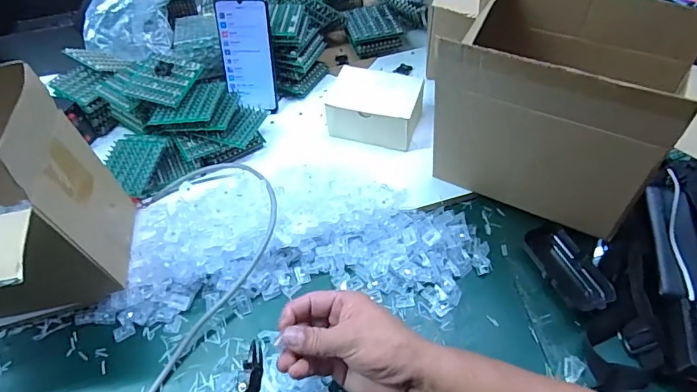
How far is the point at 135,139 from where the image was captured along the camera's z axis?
2.094 feet

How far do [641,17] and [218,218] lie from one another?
0.497 m

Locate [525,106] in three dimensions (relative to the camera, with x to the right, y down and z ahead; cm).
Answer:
(17.6, -8.9, 45.1)

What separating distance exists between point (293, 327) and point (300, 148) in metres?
0.302

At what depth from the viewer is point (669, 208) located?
53.9 cm

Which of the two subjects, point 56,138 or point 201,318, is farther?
point 201,318

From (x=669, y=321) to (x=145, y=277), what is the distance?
22.32 inches

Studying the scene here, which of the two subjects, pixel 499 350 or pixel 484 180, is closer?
pixel 499 350

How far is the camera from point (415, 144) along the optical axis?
0.651 m

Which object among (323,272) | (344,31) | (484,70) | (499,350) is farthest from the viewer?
(344,31)

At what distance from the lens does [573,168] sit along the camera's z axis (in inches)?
19.31

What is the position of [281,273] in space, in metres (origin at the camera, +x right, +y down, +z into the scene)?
(-0.079, 0.091, 0.539)

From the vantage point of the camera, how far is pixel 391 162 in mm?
632

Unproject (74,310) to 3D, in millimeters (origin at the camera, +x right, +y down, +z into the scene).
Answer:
(-317, 133, 536)

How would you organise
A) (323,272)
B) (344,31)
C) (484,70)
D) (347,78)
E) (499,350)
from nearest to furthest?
(484,70) < (499,350) < (323,272) < (347,78) < (344,31)

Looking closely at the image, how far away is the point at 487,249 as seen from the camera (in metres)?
0.554

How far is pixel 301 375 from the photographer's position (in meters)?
0.404

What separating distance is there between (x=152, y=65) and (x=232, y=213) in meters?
0.266

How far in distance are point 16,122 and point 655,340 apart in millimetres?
633

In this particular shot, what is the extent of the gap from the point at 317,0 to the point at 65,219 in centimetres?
49.1

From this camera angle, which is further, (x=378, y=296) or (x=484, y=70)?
(x=378, y=296)

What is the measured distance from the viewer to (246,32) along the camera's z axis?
25.36 inches

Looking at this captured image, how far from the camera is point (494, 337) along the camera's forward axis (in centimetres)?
49.9
